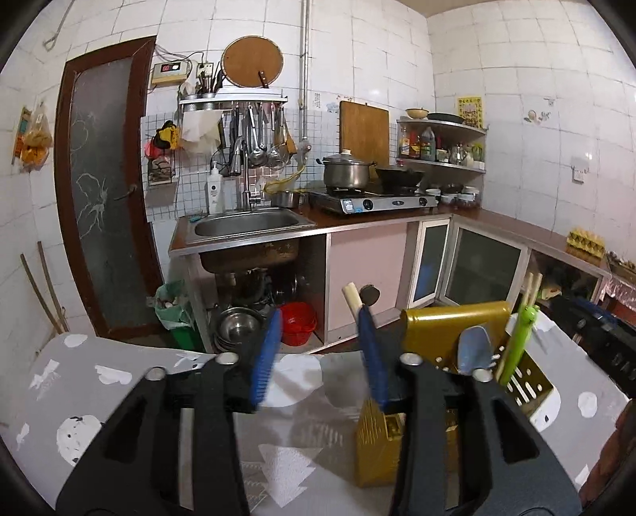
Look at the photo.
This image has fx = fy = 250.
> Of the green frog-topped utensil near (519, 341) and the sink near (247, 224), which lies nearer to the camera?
green frog-topped utensil
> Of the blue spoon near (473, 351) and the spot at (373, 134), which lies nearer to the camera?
blue spoon near (473, 351)
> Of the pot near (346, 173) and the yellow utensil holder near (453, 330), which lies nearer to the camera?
yellow utensil holder
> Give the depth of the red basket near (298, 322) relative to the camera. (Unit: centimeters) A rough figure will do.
120
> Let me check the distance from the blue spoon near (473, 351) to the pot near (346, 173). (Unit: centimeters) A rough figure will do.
111
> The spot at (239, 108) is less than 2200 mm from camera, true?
Yep
